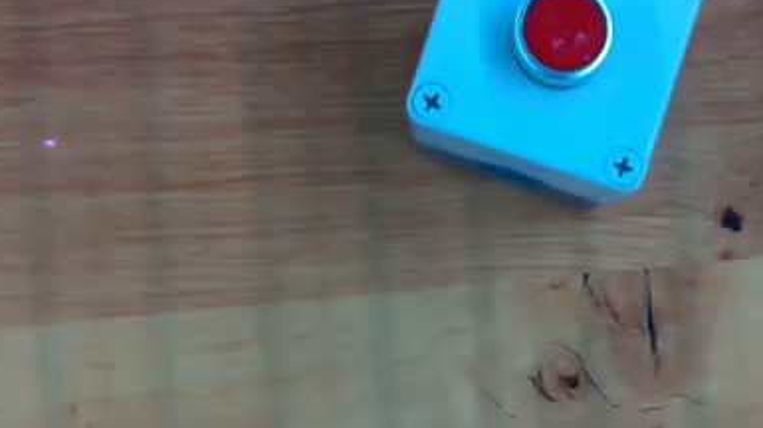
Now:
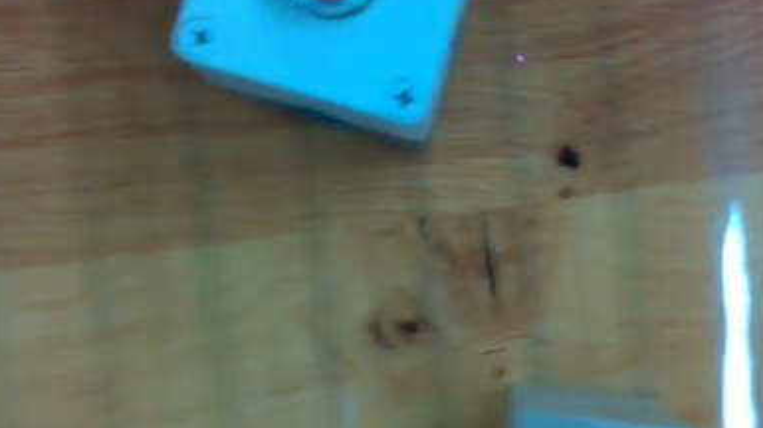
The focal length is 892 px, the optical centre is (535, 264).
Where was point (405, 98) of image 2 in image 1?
[623, 166]
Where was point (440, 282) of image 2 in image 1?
[602, 338]
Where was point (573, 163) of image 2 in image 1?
[735, 226]
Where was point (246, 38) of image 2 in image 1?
[478, 104]
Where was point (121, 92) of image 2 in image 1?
[303, 141]
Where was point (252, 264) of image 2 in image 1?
[421, 314]
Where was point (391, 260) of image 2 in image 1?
[555, 315]
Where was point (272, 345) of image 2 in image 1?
[436, 395]
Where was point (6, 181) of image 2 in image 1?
[187, 224]
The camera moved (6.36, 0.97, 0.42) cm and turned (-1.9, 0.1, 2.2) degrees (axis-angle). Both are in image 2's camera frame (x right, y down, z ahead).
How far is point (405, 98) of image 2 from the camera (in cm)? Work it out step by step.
Match in image 1: (623, 166)
Lens distortion: small
Corrected for the turn = (623, 166) rotated by (1.9, -0.1, -2.2) degrees = (617, 133)
Shift in x = 617 - 405 = 212 px
Pixels from centre = 617 - 535 = 82 px
Depth = (focal length * move right - pixels from centre * move ahead) / shift = (892 * 6.36 - 82 * 0.42) / 212 = (5673.12 - 34.44) / 212 = 5638.68 / 212 = 26.6 cm
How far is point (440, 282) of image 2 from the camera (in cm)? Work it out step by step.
Match in image 1: (602, 338)
Lens distortion: small
Corrected for the turn = (602, 338) rotated by (1.9, -0.1, -2.2) degrees = (603, 306)
Shift in x = 603 - 440 = 163 px
Pixels from centre = 603 - 535 = 68 px
Depth = (focal length * move right - pixels from centre * move ahead) / shift = (892 * 6.36 - 68 * 0.42) / 163 = (5673.12 - 28.56) / 163 = 5644.56 / 163 = 34.6 cm
